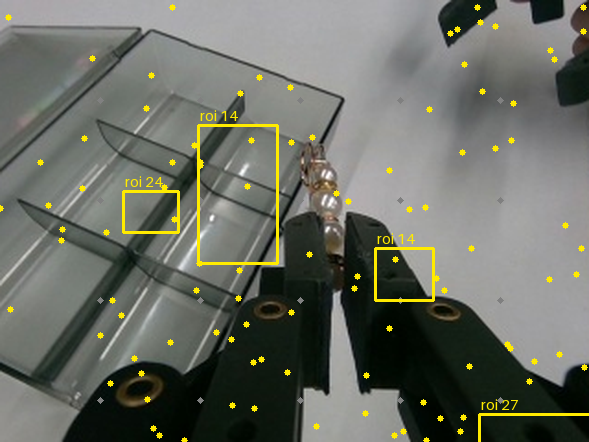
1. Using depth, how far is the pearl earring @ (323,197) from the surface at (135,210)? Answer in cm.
15.2 centimeters
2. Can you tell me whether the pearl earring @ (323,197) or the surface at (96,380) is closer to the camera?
the pearl earring @ (323,197)
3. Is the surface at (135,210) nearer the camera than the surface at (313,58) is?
yes
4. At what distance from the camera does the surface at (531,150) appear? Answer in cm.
27.7 centimeters
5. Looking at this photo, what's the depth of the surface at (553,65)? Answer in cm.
33.4 centimeters
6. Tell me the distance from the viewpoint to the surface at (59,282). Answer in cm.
19.2 centimeters
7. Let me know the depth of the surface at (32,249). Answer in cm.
19.9 centimeters
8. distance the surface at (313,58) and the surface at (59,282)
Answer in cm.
22.9 centimeters
